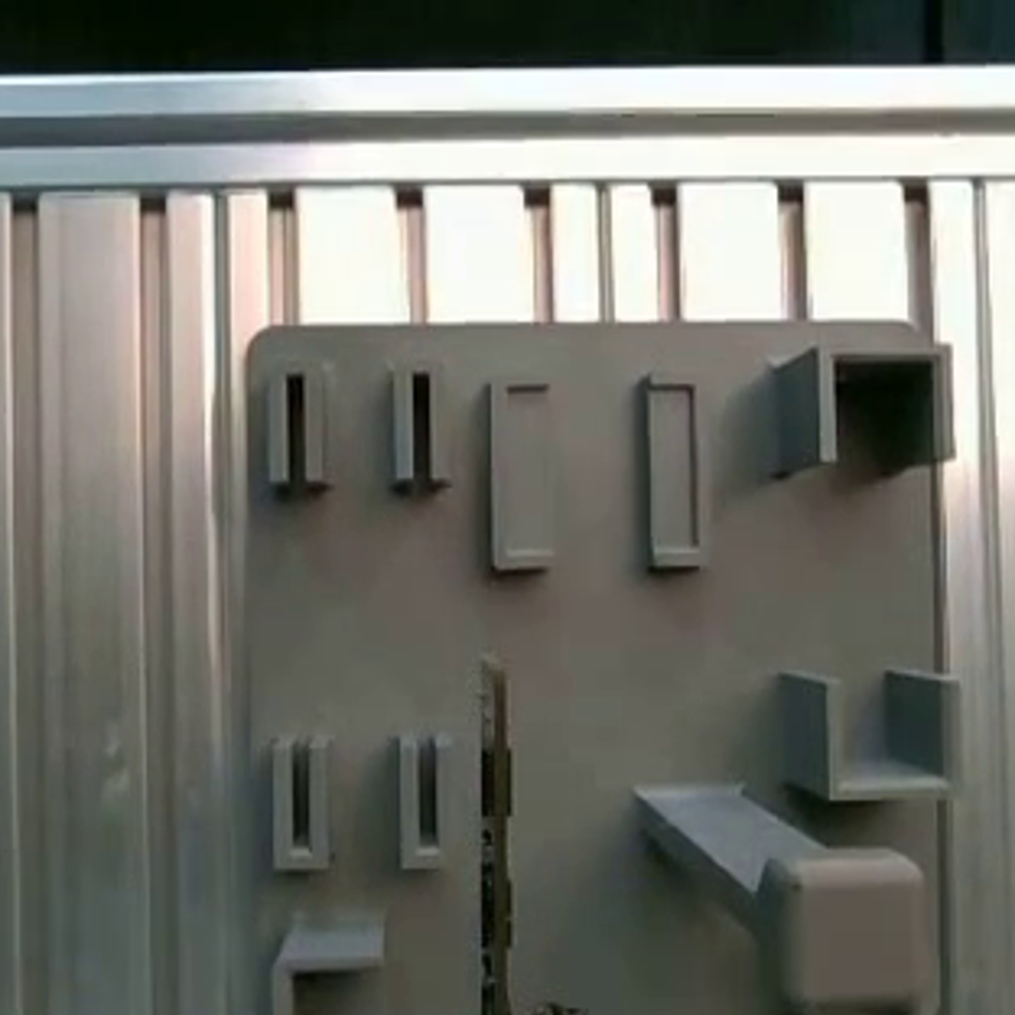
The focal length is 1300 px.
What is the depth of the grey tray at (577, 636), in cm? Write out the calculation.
Physical size ≈ 20.0 cm
Edge pixels: (250, 695), (952, 688)
Size in the image = sqrt((952 - 250)^2 + (695 - 688)^2) = 702 px
Distance from the camera = focal length * physical size / size in the image = 1300 * 20.0 / 702 = 37.0 cm
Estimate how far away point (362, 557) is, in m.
0.39
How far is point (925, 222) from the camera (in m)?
0.40
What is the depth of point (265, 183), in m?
0.40
